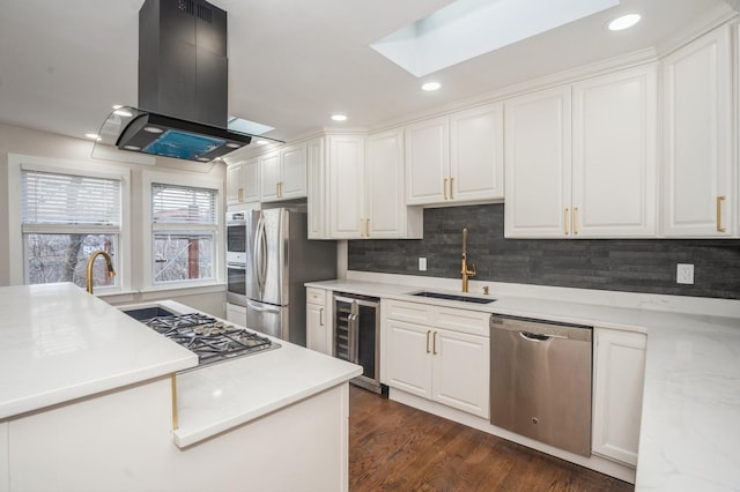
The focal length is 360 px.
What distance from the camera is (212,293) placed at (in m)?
4.57

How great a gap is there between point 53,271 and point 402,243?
3.47 meters

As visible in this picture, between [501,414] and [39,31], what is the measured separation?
11.2 feet

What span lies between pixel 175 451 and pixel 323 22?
188 cm

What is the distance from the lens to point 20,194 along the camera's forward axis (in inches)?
129

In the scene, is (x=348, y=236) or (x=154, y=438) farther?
(x=348, y=236)

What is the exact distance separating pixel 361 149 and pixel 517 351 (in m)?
2.28

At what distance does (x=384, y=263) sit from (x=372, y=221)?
54cm

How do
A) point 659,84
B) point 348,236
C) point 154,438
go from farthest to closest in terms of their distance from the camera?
point 348,236
point 659,84
point 154,438

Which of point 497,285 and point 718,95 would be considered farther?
point 497,285

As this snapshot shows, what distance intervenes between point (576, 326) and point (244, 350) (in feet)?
5.98

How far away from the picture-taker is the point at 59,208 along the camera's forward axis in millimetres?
3545

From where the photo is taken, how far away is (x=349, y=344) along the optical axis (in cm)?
328

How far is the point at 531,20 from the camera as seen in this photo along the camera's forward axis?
193 centimetres

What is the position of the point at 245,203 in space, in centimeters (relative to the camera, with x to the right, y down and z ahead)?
(-154, -52, 444)

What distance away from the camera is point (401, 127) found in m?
3.22

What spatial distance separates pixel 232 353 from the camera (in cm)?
147

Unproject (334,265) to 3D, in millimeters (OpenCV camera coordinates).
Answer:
(-405, 219, 4105)

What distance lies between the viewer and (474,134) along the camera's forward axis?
2.75 metres

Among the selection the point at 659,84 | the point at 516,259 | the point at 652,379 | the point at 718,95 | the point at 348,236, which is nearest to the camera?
the point at 652,379

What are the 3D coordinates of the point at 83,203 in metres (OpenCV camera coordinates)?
(-2.95, -0.43, 3.68)

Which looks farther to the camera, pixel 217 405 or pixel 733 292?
pixel 733 292

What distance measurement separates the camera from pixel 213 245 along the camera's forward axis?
467cm
